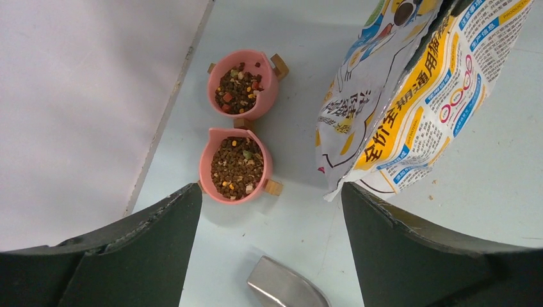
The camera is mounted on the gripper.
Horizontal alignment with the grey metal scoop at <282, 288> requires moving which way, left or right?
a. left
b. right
b

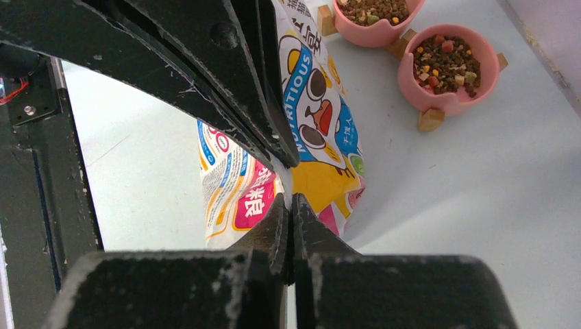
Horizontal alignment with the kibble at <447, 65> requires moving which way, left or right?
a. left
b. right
b

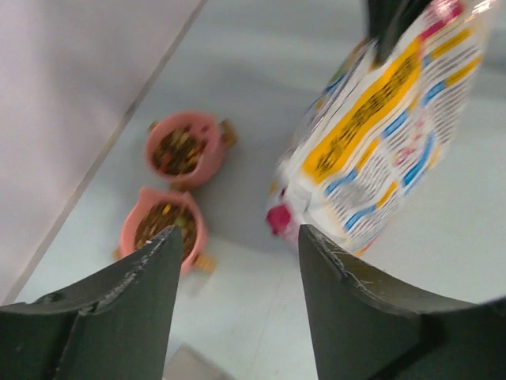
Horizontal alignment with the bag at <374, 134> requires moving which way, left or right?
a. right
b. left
a

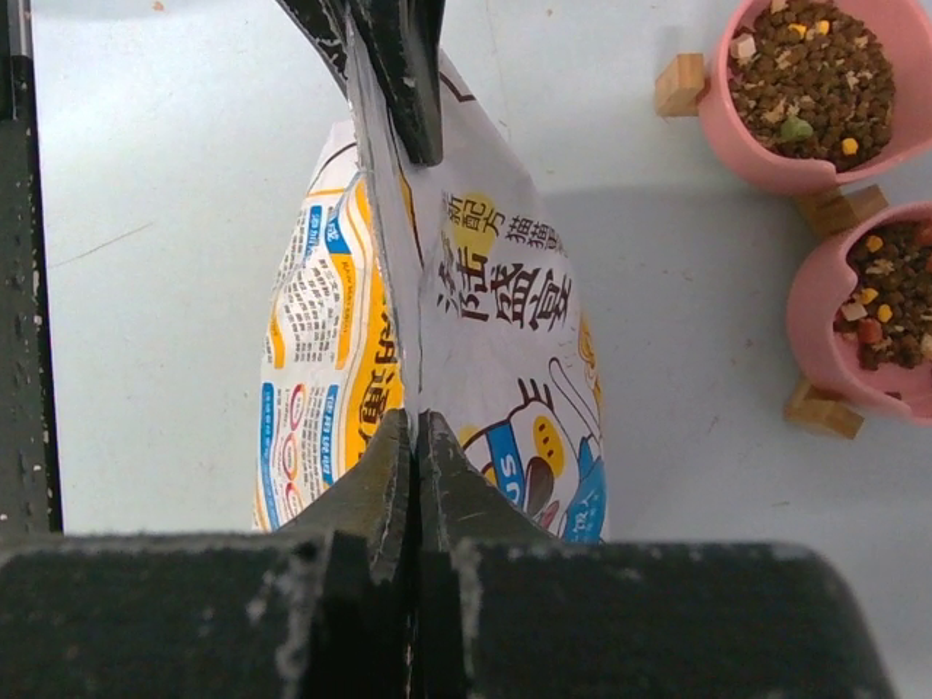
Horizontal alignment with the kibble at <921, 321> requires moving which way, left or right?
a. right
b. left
a

